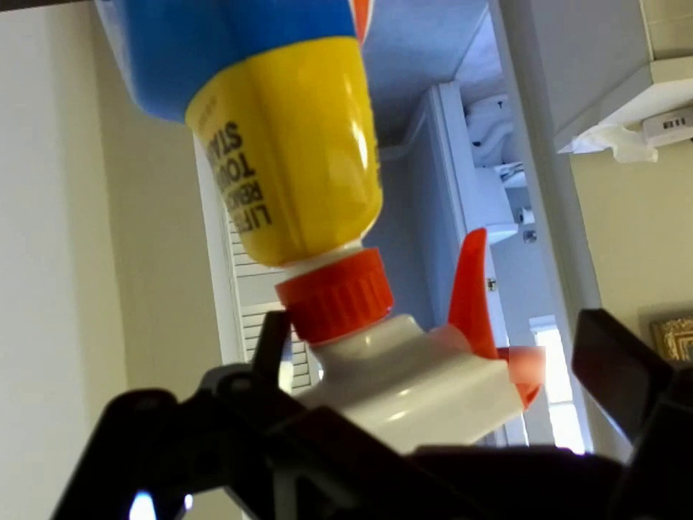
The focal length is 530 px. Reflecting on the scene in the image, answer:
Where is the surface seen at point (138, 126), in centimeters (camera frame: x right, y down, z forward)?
(-50.7, -32.6, 128.2)

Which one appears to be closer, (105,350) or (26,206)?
(26,206)

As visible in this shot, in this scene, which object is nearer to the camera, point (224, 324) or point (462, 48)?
point (224, 324)

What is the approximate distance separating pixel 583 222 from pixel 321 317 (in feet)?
3.844

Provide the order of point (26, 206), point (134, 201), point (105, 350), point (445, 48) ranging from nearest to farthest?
point (26, 206), point (105, 350), point (134, 201), point (445, 48)

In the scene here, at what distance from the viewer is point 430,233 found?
2781 mm

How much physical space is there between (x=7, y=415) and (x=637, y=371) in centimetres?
83.8

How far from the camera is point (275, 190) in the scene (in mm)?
152

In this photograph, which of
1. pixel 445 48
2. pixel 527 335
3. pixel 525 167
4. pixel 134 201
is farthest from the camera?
pixel 527 335

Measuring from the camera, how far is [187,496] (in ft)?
0.371

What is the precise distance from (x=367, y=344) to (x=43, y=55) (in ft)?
3.692

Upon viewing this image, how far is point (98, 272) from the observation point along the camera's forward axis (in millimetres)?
1113

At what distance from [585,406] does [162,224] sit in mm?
1102

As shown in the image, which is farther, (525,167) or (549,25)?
(525,167)

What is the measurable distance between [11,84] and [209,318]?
59.2 centimetres

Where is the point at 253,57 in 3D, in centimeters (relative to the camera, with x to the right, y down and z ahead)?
(-2.5, -5.5, 14.5)

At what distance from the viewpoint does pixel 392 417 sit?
0.150 metres

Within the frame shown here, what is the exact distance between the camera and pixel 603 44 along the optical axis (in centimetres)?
98.0

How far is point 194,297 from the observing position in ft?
3.981

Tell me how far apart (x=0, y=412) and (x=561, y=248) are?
3.917 ft

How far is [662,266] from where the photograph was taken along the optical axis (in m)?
1.165

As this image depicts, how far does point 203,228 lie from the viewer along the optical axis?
1.249 meters

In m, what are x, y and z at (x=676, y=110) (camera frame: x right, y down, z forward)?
(0.598, -0.272, 0.977)
